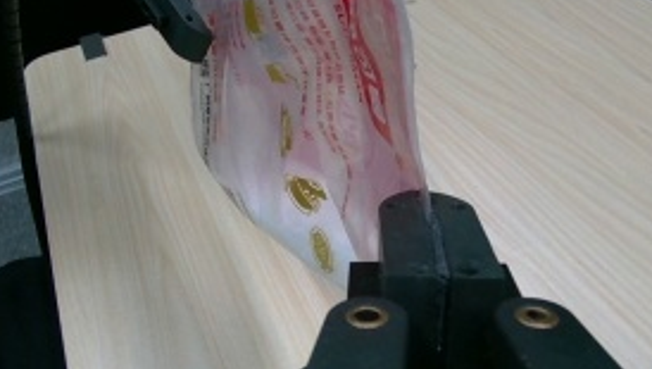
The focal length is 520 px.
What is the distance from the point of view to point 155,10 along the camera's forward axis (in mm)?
229

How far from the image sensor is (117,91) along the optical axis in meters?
0.490

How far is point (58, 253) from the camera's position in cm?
36.5

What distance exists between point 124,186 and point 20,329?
13.8 cm

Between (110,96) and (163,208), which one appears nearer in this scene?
(163,208)

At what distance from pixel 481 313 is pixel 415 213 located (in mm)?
30

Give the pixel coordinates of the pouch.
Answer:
(315, 96)

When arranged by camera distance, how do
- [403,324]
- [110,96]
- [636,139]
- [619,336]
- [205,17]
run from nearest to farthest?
[403,324], [205,17], [619,336], [636,139], [110,96]

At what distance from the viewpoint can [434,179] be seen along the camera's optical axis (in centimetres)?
37.3

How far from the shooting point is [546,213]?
1.115ft

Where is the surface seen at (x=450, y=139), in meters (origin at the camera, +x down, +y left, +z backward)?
(-0.035, -0.098, -0.399)

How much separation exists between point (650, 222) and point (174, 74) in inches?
16.34

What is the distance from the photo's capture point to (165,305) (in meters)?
0.326

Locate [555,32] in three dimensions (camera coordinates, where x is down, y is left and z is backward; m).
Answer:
(-0.148, -0.223, -0.486)

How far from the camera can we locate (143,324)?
0.318 meters

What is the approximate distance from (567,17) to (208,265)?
16.44 inches

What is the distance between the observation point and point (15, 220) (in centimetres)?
125.5

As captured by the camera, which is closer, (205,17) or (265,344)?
(205,17)
